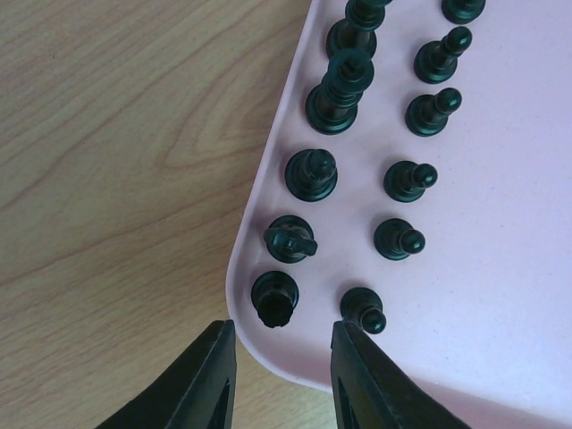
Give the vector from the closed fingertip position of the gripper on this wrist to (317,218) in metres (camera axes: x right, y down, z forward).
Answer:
(0.013, -0.034, 0.038)

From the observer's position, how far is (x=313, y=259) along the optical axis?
0.436 feet

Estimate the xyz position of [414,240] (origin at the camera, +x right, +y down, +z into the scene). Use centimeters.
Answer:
(4.2, 0.8, 11.2)

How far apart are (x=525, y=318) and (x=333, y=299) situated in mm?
76

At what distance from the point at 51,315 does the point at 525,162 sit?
194 mm

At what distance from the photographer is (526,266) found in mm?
135

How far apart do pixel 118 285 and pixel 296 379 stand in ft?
0.25

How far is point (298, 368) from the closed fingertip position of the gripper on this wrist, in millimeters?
35

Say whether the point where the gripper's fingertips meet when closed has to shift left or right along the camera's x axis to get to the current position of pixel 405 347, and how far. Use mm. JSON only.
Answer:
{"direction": "right", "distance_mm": 46}

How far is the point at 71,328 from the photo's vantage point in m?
0.13

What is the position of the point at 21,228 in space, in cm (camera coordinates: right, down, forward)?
(-10.1, 0.5, 13.3)

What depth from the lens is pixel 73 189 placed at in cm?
13.4

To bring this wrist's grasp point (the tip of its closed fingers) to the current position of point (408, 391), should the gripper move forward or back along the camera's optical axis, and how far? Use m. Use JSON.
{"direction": "back", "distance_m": 0.038}

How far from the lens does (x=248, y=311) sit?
127mm

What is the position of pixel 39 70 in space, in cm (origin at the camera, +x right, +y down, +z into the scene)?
(-9.5, -5.7, 13.5)

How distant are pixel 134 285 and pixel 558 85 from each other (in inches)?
7.21

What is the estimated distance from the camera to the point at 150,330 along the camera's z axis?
0.13 m

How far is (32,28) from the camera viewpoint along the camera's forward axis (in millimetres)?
135

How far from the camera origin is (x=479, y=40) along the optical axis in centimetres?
13.6

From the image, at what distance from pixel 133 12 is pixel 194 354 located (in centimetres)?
13.2

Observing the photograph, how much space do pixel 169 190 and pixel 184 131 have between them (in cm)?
2.4

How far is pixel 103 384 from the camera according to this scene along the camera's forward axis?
133 mm
